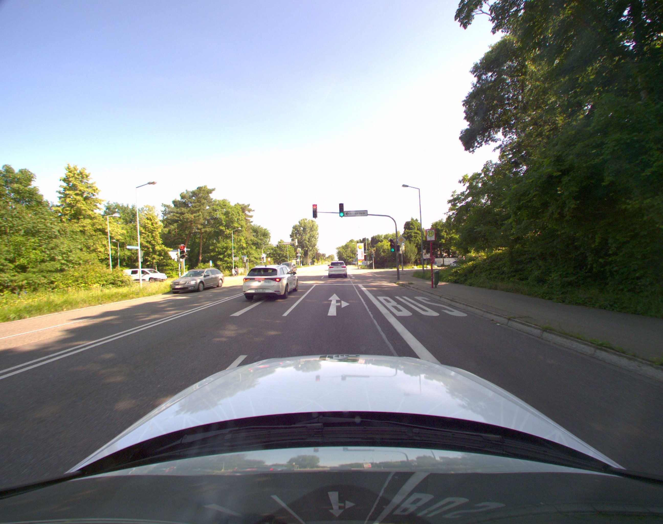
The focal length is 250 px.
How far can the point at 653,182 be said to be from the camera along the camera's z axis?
5.92 metres

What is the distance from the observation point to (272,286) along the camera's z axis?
9.74 m

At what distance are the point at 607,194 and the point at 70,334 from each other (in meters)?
15.4

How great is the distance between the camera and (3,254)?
12.9 m

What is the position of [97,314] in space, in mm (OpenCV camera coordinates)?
(-8493, 1890, 8809)

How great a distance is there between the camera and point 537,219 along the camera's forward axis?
8.34 meters

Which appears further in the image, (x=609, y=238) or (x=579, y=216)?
(x=579, y=216)

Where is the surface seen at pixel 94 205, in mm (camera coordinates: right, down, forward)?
(-27442, -6134, 28215)

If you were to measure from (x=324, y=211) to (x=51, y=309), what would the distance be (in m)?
16.4

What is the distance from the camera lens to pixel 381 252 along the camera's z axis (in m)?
48.7

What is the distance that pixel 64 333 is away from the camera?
5881mm

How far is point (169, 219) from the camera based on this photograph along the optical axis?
46.2m

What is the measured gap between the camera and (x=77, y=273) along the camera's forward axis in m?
15.8

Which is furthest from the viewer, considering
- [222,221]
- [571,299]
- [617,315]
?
[222,221]

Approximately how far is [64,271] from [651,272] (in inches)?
1173

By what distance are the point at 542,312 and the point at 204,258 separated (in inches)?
2271

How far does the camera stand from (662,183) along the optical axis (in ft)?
18.8

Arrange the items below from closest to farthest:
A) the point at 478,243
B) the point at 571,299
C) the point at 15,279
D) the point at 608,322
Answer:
the point at 608,322 → the point at 571,299 → the point at 15,279 → the point at 478,243

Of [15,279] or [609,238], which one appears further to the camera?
[15,279]

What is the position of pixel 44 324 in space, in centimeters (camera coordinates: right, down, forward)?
(-872, 189, 742)

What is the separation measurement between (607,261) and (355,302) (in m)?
8.43

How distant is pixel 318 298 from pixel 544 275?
895 cm

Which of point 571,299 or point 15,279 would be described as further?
point 15,279
